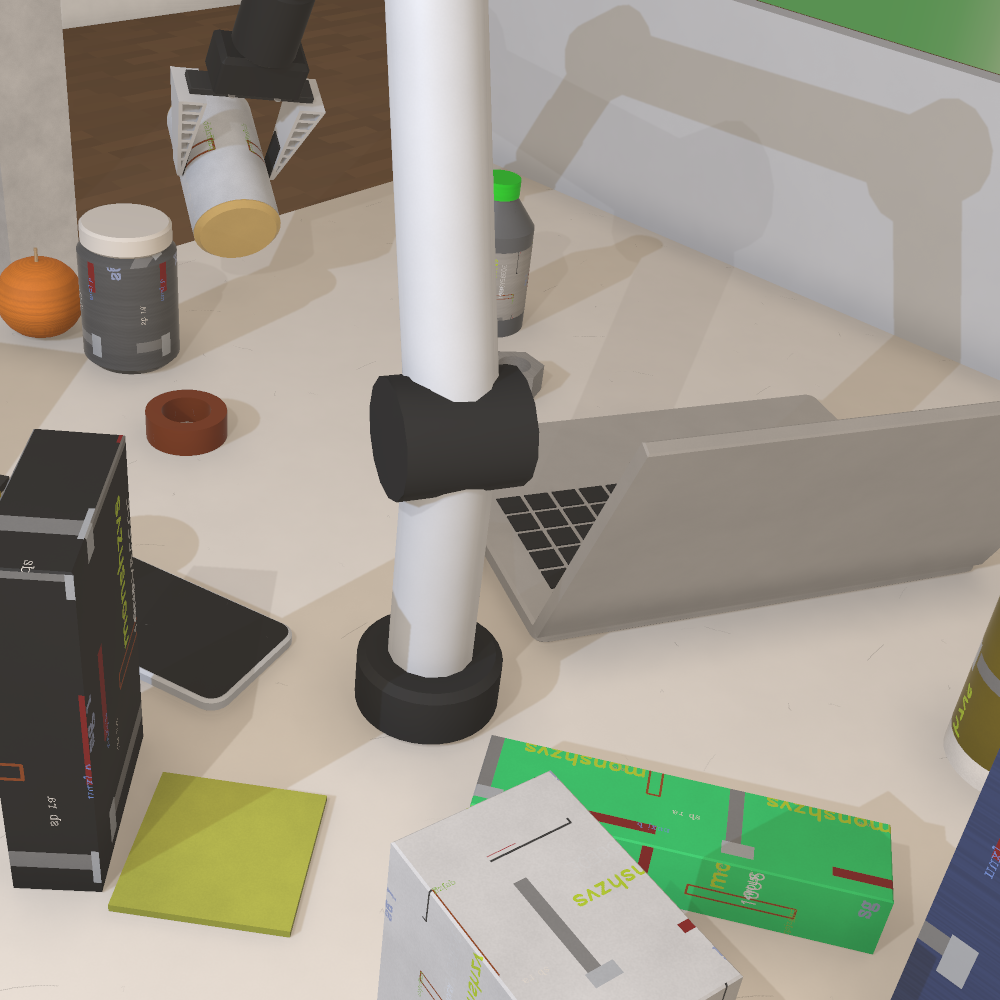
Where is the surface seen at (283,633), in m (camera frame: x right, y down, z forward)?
(-0.118, 0.072, 0.741)

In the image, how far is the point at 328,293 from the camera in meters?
1.10

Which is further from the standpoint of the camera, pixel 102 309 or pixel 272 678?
pixel 102 309

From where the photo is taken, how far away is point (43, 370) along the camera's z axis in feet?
3.13

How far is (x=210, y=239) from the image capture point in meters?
1.03

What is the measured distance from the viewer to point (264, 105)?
12.451 feet

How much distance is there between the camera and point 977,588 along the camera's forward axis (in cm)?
85.7

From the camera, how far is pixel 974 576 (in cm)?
86.7

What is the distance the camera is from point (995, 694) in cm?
68.3

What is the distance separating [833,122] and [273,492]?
569 mm

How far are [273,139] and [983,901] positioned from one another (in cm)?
78.0

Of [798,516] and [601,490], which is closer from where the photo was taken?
[798,516]

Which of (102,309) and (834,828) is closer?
(834,828)

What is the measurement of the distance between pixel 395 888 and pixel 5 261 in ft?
5.42

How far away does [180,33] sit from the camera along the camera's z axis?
167.23 inches

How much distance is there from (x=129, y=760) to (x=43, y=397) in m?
0.37

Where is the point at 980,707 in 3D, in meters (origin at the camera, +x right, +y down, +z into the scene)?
(0.244, 0.106, 0.694)
